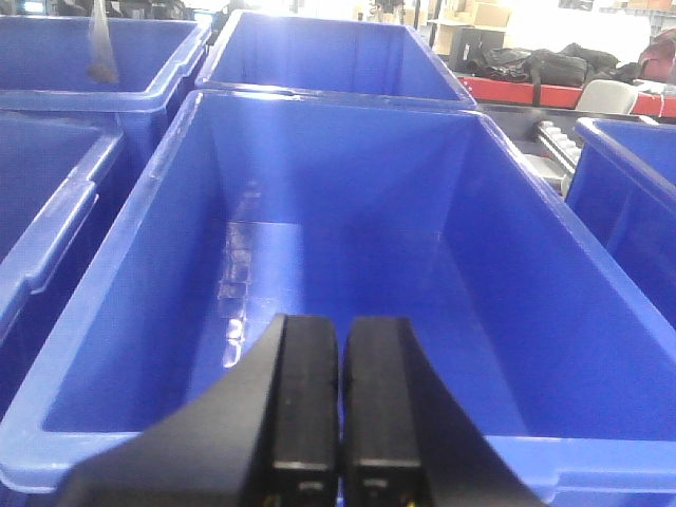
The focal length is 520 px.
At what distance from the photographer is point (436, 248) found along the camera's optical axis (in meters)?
0.666

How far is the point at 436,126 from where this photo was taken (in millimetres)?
627

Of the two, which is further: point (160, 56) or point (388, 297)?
point (160, 56)

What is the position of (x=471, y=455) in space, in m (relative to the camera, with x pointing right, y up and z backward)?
(0.020, -0.031, -0.071)

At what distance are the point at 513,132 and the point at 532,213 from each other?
72.8 cm

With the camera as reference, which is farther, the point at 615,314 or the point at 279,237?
the point at 279,237

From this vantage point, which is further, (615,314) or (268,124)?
(268,124)

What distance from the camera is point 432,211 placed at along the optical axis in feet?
2.238

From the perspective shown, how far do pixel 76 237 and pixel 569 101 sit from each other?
101.59 inches

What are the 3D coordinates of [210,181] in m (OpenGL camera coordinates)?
(-0.136, 0.058, -0.618)

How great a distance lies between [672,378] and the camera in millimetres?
297

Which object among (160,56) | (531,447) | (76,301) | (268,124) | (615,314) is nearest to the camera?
(531,447)

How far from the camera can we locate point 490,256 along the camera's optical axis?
54.6 centimetres

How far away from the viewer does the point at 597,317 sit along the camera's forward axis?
367 mm

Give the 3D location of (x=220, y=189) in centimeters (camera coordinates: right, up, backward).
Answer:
(-13.2, 5.0, -65.3)

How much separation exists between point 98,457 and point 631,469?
9.57 inches

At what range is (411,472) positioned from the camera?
0.229 feet

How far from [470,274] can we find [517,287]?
0.111 metres

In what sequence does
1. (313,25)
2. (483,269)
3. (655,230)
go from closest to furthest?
(655,230) → (483,269) → (313,25)

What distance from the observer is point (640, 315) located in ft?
1.077

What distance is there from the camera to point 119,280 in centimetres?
32.3

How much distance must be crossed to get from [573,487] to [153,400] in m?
0.297

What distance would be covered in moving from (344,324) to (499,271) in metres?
0.163
